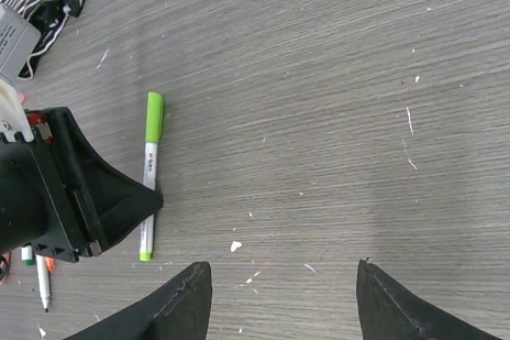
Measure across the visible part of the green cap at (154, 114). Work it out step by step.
Physical span ≈ 4.1 cm
Edges: (153, 142), (156, 93)
Span in the image = sqrt((156 - 153)^2 + (142 - 93)^2) = 49 px
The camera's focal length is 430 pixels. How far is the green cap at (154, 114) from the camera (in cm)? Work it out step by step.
Distance = focal length * physical span / span in the image = 430 * 4.1 / 49 = 36.0 cm
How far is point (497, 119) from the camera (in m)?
0.234
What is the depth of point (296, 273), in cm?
29.7
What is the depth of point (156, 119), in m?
0.360
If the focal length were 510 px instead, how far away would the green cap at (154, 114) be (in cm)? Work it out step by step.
Distance = focal length * physical span / span in the image = 510 * 4.1 / 49 = 42.7 cm
